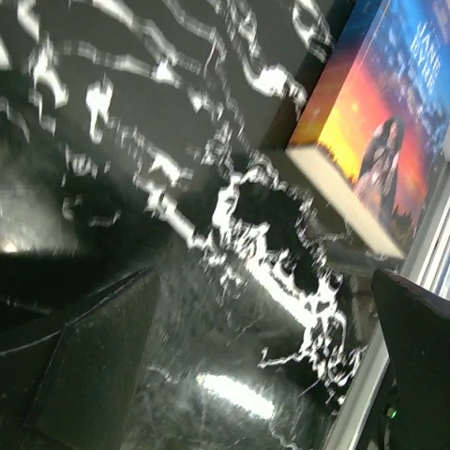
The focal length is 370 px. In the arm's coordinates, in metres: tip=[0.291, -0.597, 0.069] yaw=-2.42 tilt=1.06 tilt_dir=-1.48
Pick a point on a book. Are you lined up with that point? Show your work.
Book: pixel (368, 136)
Where the gripper would land, going straight down: (192, 259)
Gap right in the picture ≈ 0.119 m
Gap up in the picture ≈ 0.074 m
Picture right, in the arm's axes = (cos(yaw), sin(yaw)) = (cos(-2.42), sin(-2.42)) = (-0.751, -0.661)
Picture up, in the arm's axes = (-sin(yaw), cos(yaw)) = (0.661, -0.751)
Move = gap right × picture right + gap up × picture up = 0.119 × (-0.751, -0.661) + 0.074 × (0.661, -0.751) = (-0.040, -0.134) m
New position = tip + move = (0.291, -0.597) + (-0.040, -0.134) = (0.251, -0.731) m
Distance to move = √((-0.040)² + (-0.134)²) = 0.140 m
Lined up (within 0.02 m)? 0.140 ≥ 0.02, so no
